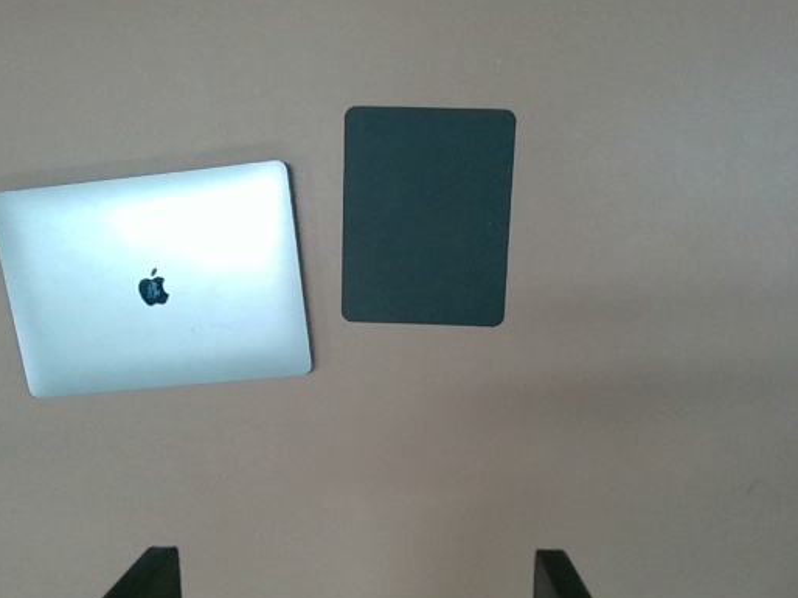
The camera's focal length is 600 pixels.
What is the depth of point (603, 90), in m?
0.56
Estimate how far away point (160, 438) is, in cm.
64.2
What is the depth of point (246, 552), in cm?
66.5
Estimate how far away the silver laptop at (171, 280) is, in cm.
62.5
